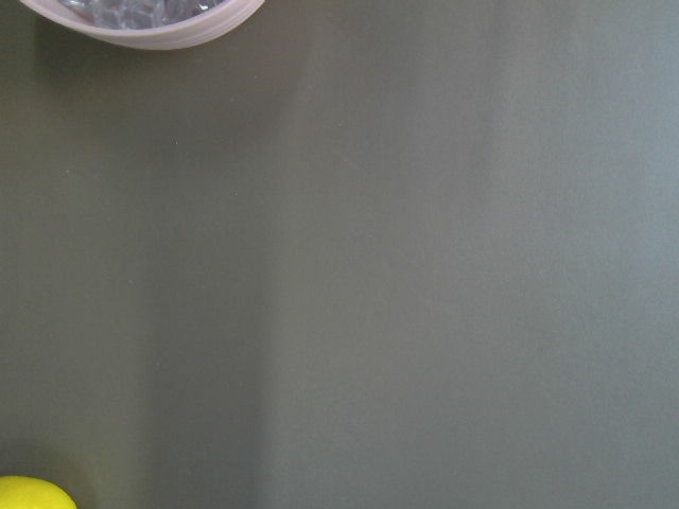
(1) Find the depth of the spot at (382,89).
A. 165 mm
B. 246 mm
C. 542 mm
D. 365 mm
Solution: D
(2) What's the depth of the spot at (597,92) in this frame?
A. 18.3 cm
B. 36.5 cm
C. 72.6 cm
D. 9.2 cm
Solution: B
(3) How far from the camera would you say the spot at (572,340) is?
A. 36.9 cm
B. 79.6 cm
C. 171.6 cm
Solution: A
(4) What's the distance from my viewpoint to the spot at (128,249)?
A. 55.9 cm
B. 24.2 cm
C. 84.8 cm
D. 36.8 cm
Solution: D
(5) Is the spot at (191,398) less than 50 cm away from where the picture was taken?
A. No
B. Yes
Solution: B
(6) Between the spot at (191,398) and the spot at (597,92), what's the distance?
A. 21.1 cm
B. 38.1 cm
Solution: B
